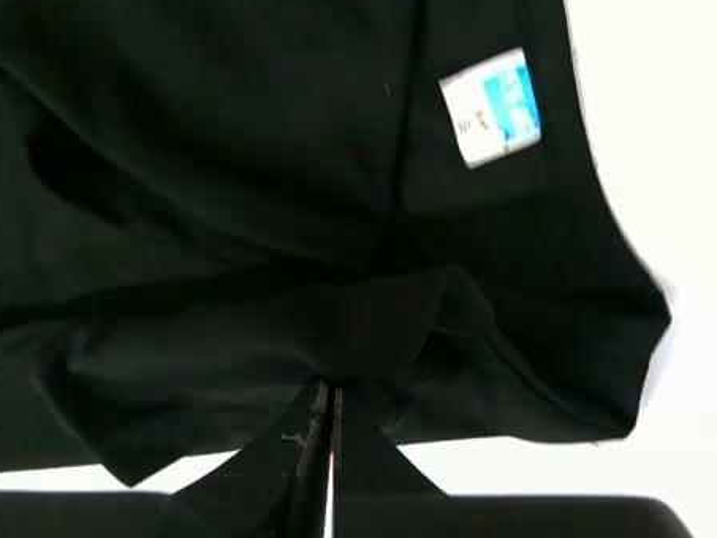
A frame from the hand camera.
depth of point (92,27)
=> That's 0.210 m.
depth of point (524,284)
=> That's 0.202 m.
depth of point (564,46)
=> That's 0.179 m.
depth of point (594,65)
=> That's 0.179 m.
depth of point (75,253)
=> That's 0.251 m.
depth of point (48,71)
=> That's 0.212 m.
